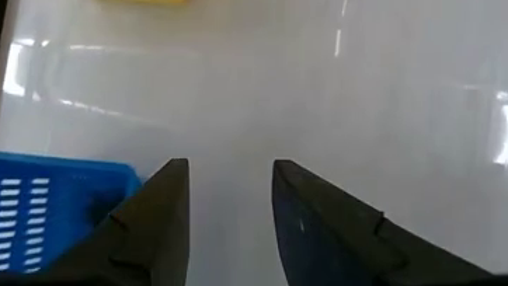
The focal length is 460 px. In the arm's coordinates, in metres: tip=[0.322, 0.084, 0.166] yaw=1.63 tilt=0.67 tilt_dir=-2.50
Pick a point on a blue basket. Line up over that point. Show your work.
Blue basket: pixel (39, 213)
Spot straight below the gripper: (328, 185)
Gap right in the image ≈ -0.200 m
Gap up in the image ≈ -0.019 m
Image right, in the arm's axes = (cos(yaw), sin(yaw)) = (cos(1.63), sin(1.63)) = (-0.059, 0.998)
Image up, in the arm's axes = (-sin(yaw), cos(yaw)) = (-0.998, -0.059)
Move = gap right × image right + gap up × image up = -0.200 × (-0.059, 0.998) + (-0.019) × (-0.998, -0.059) = (0.031, -0.198) m
Goal = tip + move = (0.322, 0.084) + (0.031, -0.198) = (0.353, -0.114) m
Length of the move = √(0.031² + (-0.198)²) = 0.200 m
Lined up before moving (within 0.02 m)? 0.200 ≥ 0.02, so no
